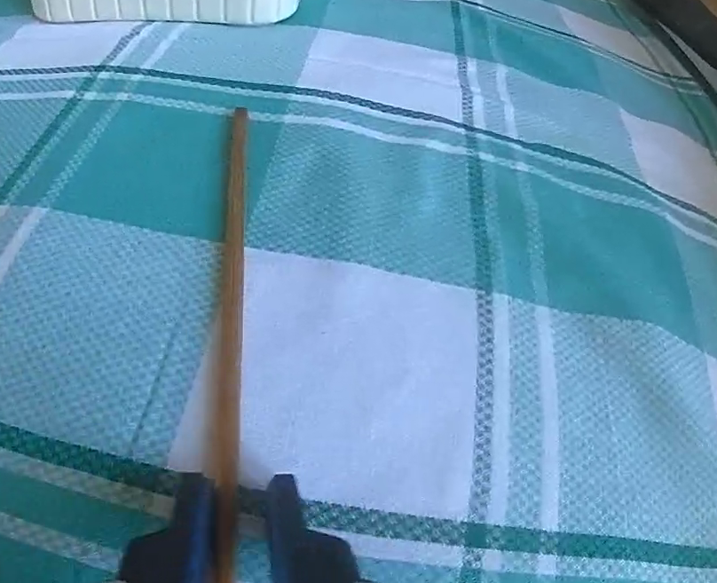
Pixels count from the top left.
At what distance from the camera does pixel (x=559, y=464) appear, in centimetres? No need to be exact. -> It's about 14 centimetres away.
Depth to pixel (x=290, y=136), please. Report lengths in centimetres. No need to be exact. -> The depth is 21 centimetres.
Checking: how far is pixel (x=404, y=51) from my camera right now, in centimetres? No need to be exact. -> Roughly 28 centimetres.
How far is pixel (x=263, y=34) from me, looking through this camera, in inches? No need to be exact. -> Roughly 10 inches.
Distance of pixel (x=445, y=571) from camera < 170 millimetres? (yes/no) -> yes
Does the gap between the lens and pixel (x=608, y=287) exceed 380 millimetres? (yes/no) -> no
